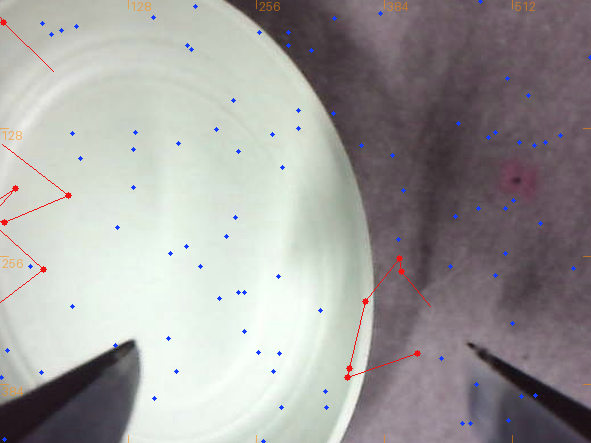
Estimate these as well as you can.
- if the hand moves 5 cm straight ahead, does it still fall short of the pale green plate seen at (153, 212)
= yes
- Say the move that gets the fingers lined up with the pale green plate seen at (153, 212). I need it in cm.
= left 5.9, up 1.8
